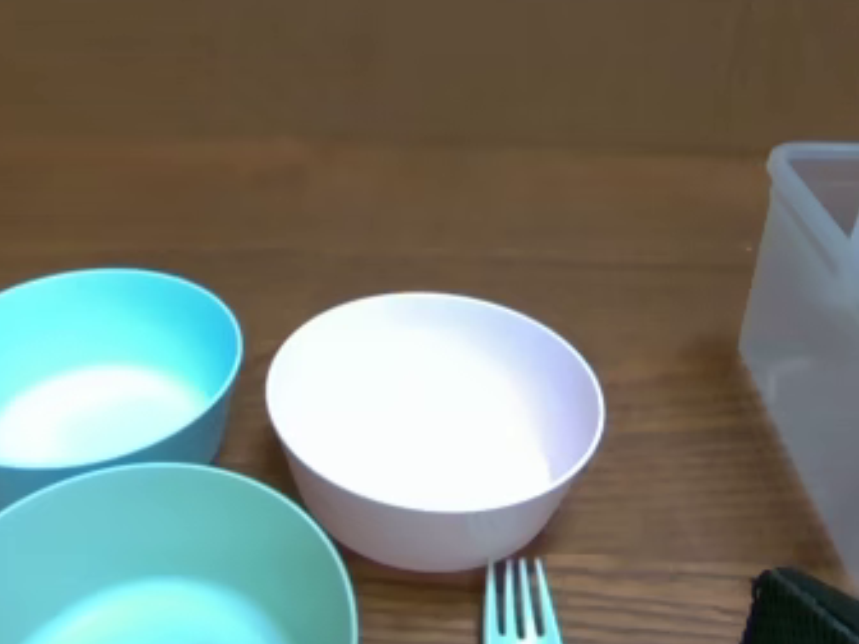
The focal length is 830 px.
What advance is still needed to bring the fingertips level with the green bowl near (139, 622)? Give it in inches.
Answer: 4.7 inches
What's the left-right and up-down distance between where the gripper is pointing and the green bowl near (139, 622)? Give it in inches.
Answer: left: 2.6 inches and down: 5.3 inches
